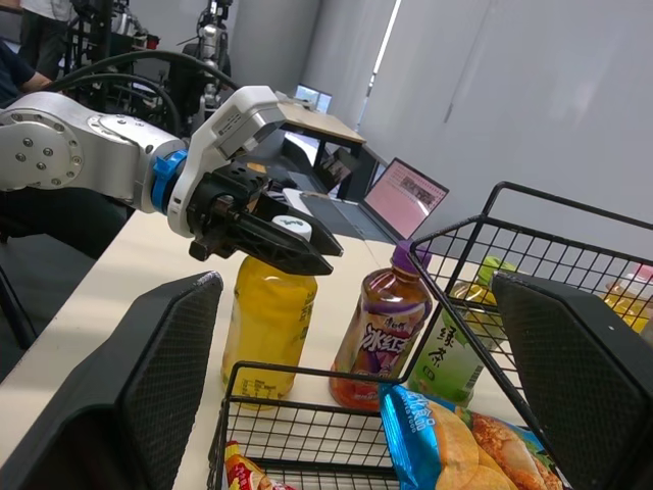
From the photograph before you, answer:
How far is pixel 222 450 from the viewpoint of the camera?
8.76 inches

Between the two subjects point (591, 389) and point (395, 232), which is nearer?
point (591, 389)

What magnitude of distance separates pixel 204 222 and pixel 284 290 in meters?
0.07

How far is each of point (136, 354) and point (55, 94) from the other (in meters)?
0.30

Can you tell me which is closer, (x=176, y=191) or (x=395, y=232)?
(x=176, y=191)

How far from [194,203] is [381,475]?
241 millimetres

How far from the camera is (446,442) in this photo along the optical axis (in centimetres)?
23.2

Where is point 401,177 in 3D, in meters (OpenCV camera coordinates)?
(0.233, -0.230, 1.294)

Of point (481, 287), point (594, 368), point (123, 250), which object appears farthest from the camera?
point (123, 250)

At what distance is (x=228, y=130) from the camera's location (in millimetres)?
253

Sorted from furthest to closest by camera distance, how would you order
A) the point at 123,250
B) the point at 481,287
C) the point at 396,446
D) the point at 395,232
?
1. the point at 395,232
2. the point at 123,250
3. the point at 481,287
4. the point at 396,446

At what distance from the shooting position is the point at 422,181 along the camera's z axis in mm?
1208

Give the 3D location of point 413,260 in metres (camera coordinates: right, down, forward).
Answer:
(0.046, 0.007, 0.217)

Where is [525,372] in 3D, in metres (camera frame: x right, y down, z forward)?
(0.044, 0.027, 0.088)

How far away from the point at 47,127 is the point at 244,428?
25.1cm

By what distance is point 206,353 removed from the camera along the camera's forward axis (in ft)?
0.30

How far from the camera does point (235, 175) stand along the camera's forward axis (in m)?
0.28

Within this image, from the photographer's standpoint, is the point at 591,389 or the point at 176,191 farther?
the point at 176,191

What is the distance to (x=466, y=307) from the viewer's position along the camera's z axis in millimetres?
244

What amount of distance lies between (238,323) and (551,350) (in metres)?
0.26

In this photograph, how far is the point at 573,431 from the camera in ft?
0.23

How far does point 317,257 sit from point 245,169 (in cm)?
8.8

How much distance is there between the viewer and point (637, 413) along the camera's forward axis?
59mm
